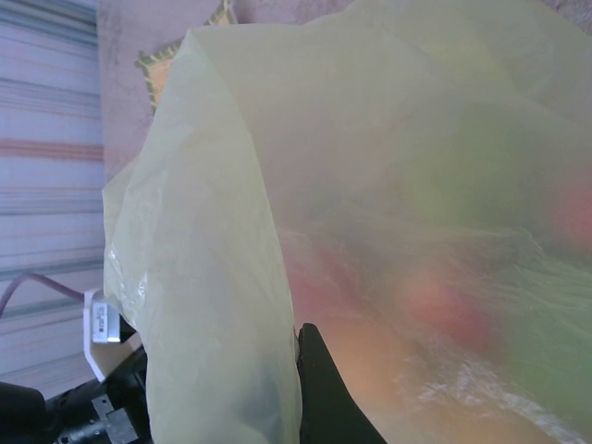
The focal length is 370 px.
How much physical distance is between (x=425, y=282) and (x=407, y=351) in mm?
50

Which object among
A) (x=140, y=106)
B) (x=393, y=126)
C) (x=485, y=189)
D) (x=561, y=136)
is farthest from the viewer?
(x=140, y=106)

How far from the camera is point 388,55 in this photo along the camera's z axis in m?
0.247

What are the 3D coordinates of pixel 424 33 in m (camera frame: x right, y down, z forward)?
(0.083, -0.119, 0.231)

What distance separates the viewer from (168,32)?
48.4 cm

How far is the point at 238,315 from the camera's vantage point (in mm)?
80

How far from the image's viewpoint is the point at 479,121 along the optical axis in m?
0.208

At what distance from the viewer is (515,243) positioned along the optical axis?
0.200 m

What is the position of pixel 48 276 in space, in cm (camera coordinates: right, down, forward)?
(-46.2, 10.6, 68.1)

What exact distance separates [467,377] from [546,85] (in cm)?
16.9

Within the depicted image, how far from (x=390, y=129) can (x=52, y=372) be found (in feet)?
2.548

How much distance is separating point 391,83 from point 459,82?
4.5 cm

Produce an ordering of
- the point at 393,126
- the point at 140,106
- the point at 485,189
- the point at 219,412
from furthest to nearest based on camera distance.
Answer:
the point at 140,106, the point at 393,126, the point at 485,189, the point at 219,412

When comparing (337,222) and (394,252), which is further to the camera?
(337,222)

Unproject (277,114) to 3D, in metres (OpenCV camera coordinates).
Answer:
(-0.013, -0.083, 0.288)

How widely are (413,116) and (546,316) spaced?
0.452ft

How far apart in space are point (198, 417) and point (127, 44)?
0.656m

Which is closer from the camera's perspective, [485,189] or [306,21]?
[485,189]

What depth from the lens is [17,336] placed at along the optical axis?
0.653 meters

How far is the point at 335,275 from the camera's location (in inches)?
11.18

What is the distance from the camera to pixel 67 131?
0.692 m

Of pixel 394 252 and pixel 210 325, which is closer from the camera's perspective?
pixel 210 325

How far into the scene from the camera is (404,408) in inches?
9.71
